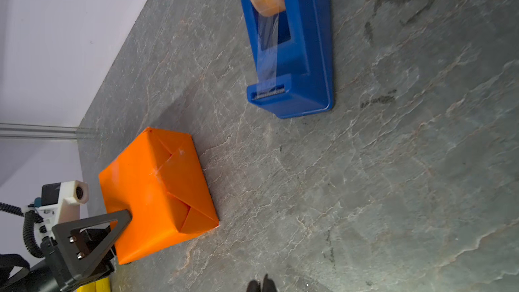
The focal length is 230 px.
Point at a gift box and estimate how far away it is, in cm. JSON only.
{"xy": [152, 182], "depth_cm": 28.6}
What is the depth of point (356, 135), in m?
0.20
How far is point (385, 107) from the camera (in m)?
0.19
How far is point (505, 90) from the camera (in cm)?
14.4
